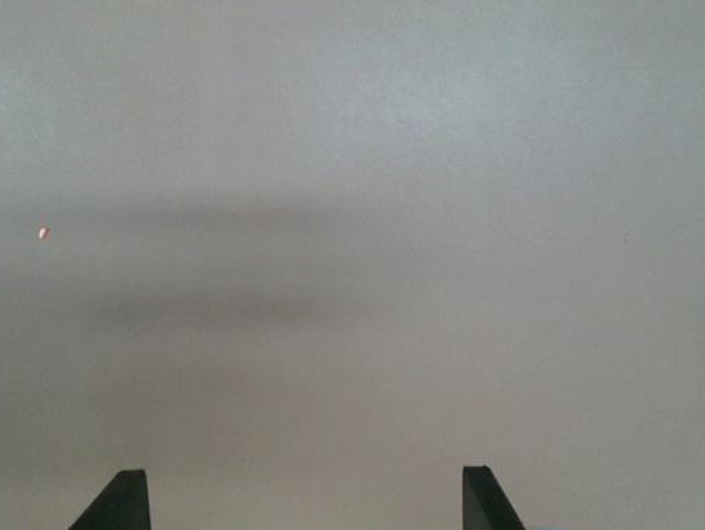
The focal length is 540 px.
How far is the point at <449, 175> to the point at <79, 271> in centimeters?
about 43.3 centimetres
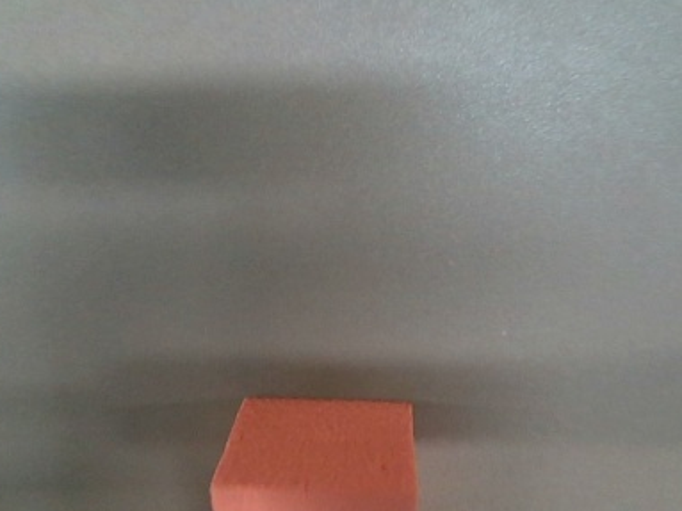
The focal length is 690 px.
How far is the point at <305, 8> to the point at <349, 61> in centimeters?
about 2.1 centimetres
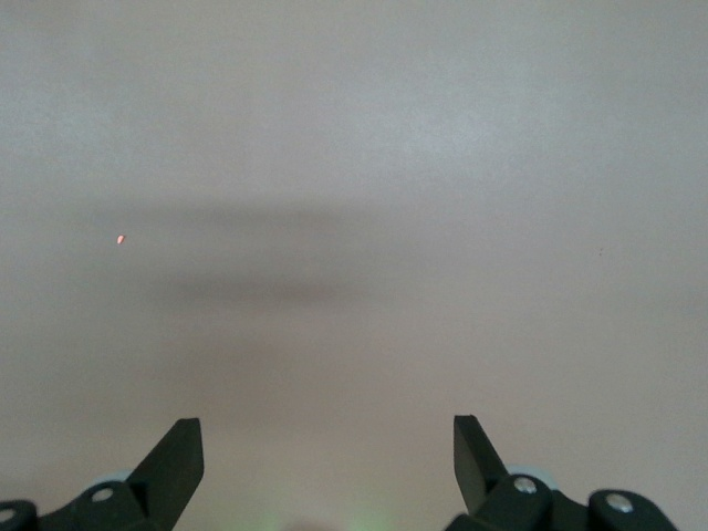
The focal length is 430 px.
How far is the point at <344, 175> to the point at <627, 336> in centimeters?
about 45.5 centimetres
